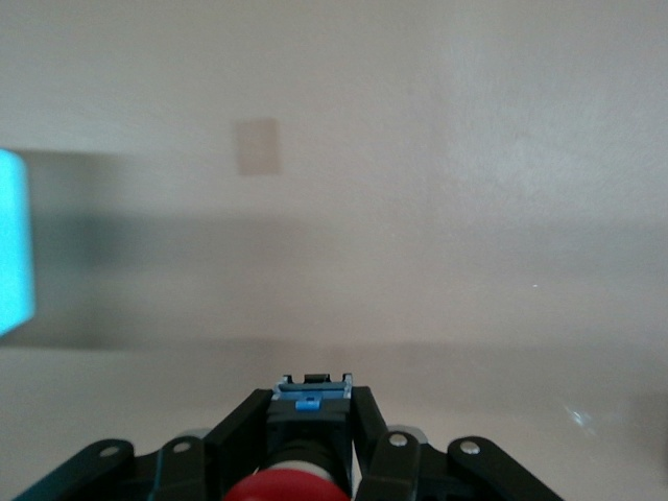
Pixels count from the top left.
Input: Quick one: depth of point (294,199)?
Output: approx. 21.9 cm
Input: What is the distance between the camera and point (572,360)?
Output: approx. 23.5 cm
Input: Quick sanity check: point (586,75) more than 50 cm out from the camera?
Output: no
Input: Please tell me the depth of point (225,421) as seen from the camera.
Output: approx. 13.0 cm
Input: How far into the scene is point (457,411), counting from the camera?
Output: approx. 23.8 cm
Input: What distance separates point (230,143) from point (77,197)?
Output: approx. 8.8 cm
